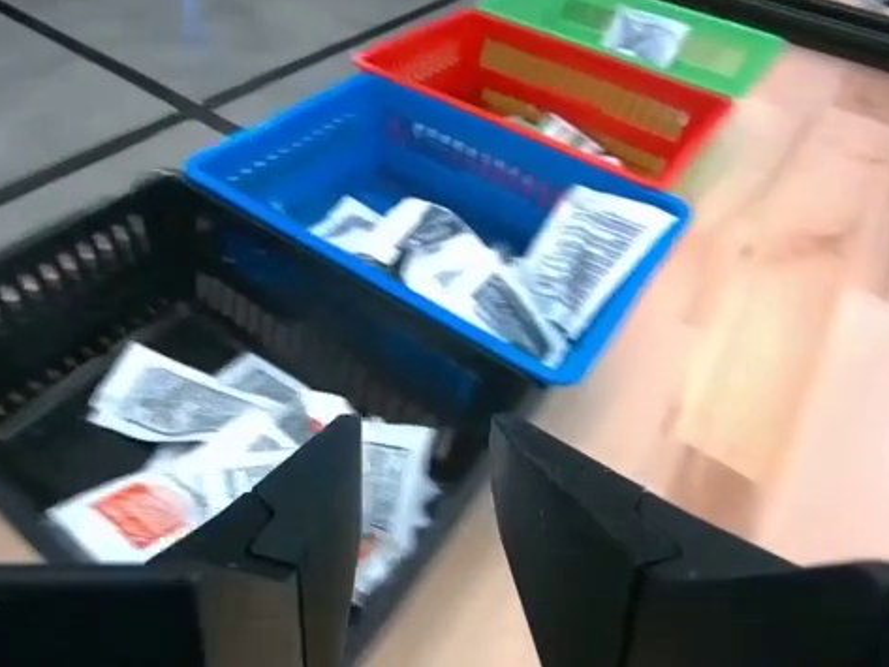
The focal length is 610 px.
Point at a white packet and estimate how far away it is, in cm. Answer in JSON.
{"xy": [602, 232], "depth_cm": 22.9}
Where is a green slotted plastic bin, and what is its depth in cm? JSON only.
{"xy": [728, 55], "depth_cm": 36.8}
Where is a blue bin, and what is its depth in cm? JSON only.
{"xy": [373, 143], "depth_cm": 28.9}
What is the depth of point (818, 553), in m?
0.195
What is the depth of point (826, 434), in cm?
22.9
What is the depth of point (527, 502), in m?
0.087
